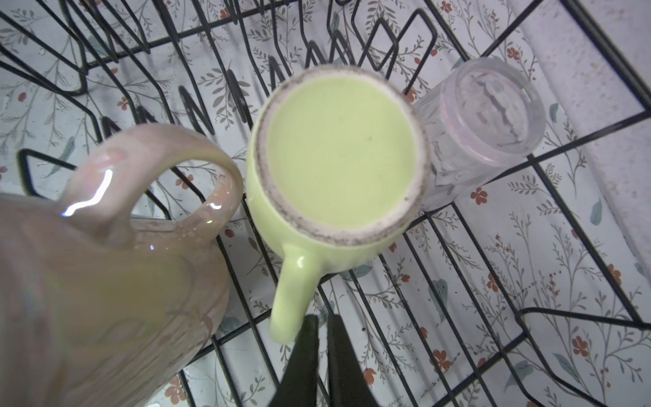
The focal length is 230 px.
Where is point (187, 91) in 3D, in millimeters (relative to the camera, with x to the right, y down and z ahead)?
(-125, -92, 209)

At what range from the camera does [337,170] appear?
7.0cm

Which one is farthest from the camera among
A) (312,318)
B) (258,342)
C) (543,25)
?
(543,25)

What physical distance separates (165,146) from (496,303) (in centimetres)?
26.2

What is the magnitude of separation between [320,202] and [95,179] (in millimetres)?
63

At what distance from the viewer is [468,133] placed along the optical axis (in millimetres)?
111

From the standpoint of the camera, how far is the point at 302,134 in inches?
2.80

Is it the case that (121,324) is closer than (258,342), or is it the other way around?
(121,324)

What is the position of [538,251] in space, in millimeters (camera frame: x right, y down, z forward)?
(204, 47, 215)

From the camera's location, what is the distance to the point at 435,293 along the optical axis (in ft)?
0.59

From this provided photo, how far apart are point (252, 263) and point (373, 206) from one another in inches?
5.68

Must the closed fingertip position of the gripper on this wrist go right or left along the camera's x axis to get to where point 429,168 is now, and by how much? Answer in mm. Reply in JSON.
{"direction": "right", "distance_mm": 35}

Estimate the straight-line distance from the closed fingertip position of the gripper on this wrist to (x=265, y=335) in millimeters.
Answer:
103

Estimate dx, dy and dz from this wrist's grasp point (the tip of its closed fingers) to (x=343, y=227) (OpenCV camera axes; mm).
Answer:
(7, -42, -28)

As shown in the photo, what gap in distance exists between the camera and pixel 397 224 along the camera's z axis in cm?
6.8

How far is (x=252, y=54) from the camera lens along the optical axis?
225 mm

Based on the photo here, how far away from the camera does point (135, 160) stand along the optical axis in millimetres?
67

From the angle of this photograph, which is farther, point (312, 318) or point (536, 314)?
point (536, 314)

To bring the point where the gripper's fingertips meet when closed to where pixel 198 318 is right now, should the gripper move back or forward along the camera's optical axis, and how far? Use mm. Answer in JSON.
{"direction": "forward", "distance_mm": 25}

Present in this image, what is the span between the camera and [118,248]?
7.1 centimetres

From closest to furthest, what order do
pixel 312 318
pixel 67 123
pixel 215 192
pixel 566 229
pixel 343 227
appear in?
1. pixel 343 227
2. pixel 312 318
3. pixel 215 192
4. pixel 67 123
5. pixel 566 229

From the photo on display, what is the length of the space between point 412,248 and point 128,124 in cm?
26.5

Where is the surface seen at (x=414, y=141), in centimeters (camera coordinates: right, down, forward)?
(3.0, -1.7, 7.4)

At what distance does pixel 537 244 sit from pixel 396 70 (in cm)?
21.3

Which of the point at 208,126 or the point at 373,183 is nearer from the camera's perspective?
the point at 373,183

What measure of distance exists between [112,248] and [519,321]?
259 mm

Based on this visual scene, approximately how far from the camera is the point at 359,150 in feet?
0.24
